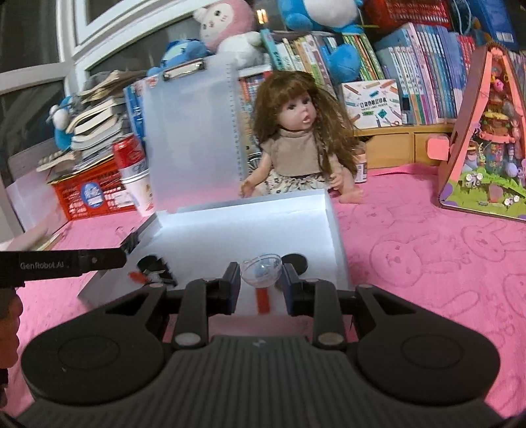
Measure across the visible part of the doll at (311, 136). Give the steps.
Physical size ≈ 17.9 cm
Edge pixels: (253, 133), (356, 139)
Apparent size = √((356 - 253)² + (139 - 133)²) = 103 px
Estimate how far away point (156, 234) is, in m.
0.39
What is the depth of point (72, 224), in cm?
58.3
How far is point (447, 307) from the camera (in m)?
0.16
